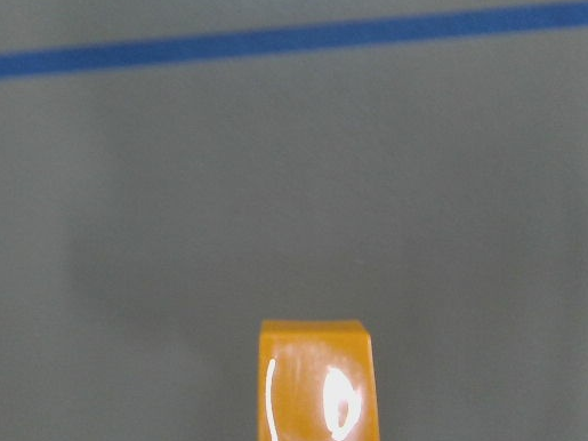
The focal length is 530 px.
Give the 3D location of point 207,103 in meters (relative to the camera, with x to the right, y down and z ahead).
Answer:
(-0.035, -0.047, 0.208)

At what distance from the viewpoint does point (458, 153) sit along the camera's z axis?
0.688 feet

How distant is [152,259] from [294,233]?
5.8 centimetres

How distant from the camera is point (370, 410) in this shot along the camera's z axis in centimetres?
14.1

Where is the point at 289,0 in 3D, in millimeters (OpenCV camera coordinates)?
(-2, -87, 207)

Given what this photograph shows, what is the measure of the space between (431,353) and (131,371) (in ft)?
0.390

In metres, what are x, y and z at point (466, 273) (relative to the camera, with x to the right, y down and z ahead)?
(0.067, 0.021, 0.211)

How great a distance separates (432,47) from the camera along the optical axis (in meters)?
0.208

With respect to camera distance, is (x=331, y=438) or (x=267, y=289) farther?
(x=267, y=289)

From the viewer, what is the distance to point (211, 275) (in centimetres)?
21.0

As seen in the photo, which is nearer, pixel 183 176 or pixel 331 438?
pixel 331 438

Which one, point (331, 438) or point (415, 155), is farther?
point (415, 155)

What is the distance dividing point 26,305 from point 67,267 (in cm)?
2.3

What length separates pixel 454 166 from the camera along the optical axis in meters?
0.210

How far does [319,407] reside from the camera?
14.1 centimetres

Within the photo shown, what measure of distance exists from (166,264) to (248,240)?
1.35 inches

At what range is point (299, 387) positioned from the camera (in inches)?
5.59

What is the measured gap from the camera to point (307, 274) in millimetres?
211

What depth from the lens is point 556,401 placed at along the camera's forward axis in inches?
8.38

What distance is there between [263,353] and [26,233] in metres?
0.123

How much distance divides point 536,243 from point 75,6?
205 mm
